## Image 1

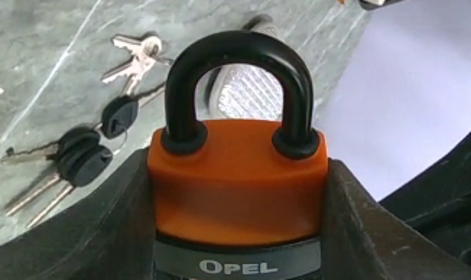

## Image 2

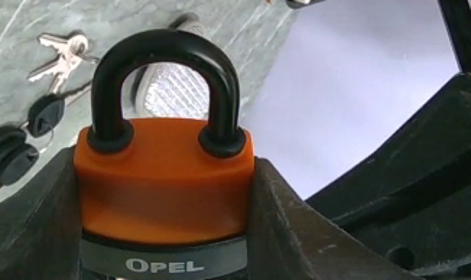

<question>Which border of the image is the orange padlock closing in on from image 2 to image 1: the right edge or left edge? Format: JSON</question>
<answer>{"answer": "right edge"}</answer>
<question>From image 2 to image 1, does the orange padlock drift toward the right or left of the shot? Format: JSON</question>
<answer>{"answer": "right"}</answer>
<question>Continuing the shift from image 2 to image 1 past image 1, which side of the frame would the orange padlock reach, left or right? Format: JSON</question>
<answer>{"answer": "right"}</answer>
